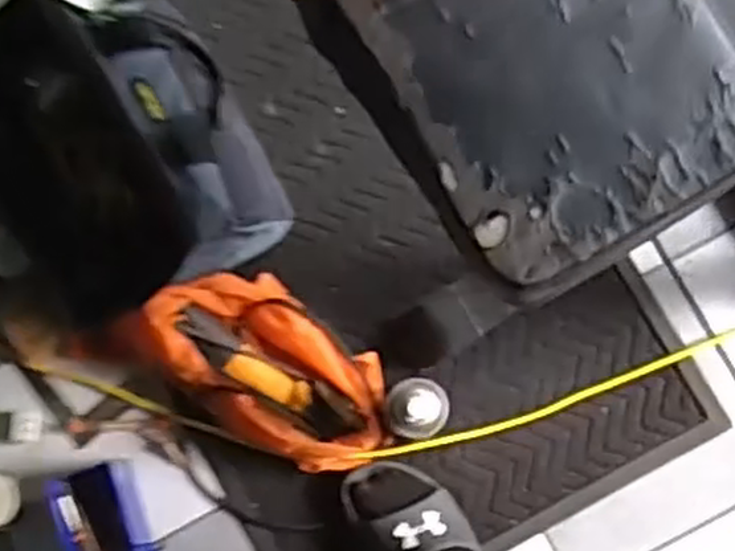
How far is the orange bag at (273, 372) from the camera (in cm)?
116.5
